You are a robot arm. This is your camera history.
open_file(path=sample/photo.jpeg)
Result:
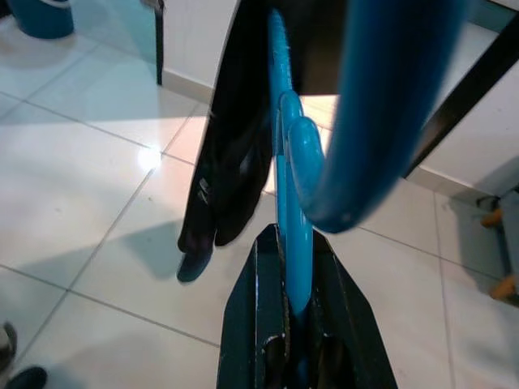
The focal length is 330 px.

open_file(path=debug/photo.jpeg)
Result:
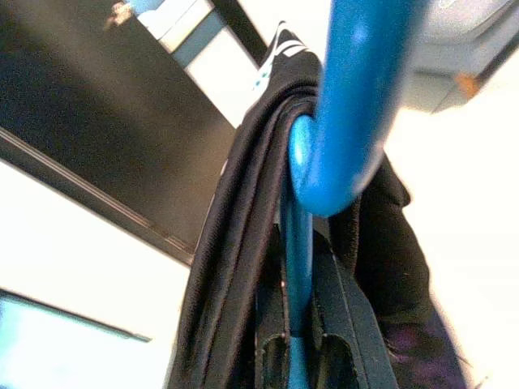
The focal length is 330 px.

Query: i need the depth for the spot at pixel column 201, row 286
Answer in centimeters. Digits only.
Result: 7.6
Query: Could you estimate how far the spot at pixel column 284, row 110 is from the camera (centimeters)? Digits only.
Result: 8.3
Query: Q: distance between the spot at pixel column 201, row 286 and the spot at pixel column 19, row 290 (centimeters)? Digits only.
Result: 117.9
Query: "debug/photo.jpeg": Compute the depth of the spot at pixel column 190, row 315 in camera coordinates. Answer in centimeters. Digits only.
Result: 7.5
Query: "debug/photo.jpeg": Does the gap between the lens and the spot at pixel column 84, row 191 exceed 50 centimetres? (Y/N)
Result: Y.
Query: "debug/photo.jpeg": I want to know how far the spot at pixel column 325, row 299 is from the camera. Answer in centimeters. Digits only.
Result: 7.2
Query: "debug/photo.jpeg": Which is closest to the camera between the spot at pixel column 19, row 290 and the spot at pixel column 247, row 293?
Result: spot at pixel column 247, row 293
